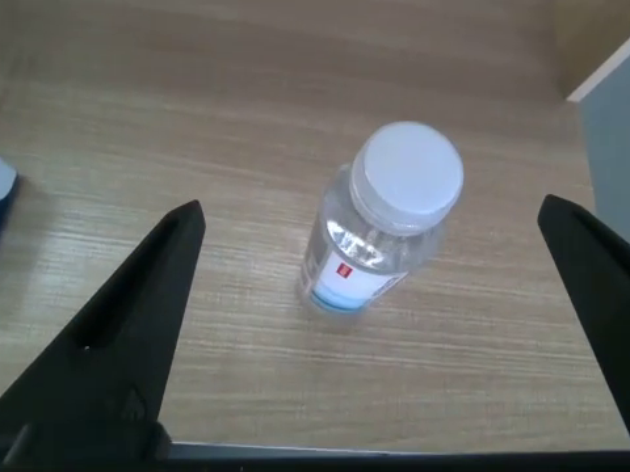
[request] Compare the spot at (188, 109) with the spot at (605, 331): which one is closer to the camera?
[reply] The spot at (605, 331).
[request] Compare the spot at (584, 252) with the spot at (57, 253): which one is closer to the camera?
[reply] The spot at (584, 252).
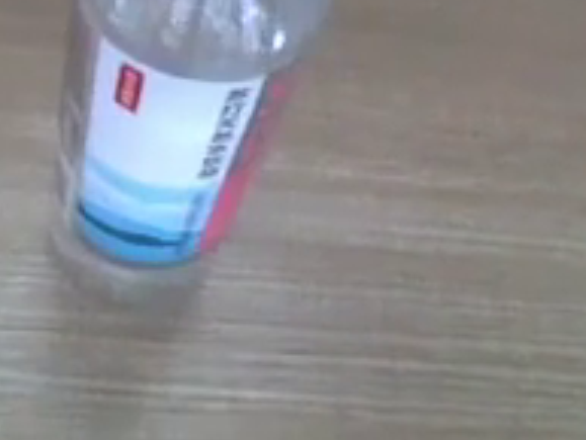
[request] Compare the spot at (153, 210) with the spot at (408, 268): which one is closer to the camera?
[reply] The spot at (153, 210).
[request] Compare the spot at (174, 344) with the spot at (487, 189): which one is closer to the camera?
[reply] The spot at (174, 344).
